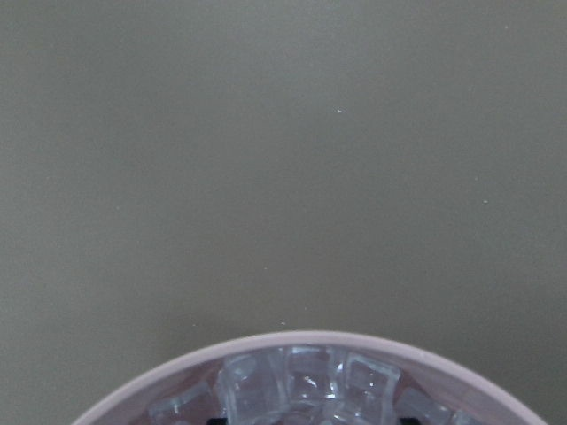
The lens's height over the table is 21.6 cm.
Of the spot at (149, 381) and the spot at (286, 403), the spot at (286, 403) is lower.
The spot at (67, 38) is 0.0 cm above the table.
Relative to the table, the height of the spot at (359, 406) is 5.2 cm.
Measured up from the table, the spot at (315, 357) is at 6.3 cm.
